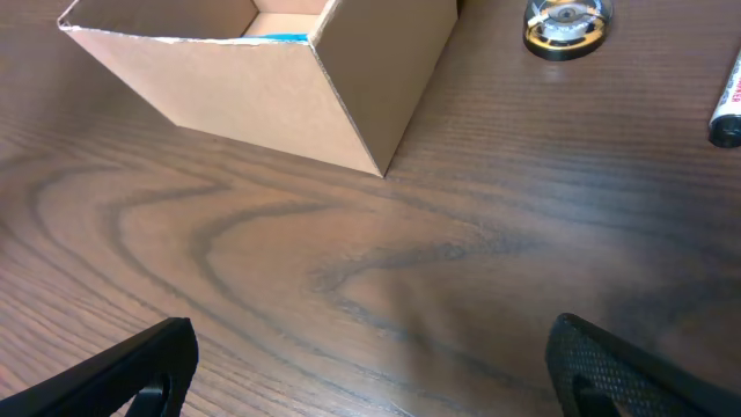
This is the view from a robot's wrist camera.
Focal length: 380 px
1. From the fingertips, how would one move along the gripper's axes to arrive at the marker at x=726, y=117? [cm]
Looks like 15.8 centimetres to the right, 3.9 centimetres up and 9.6 centimetres forward.
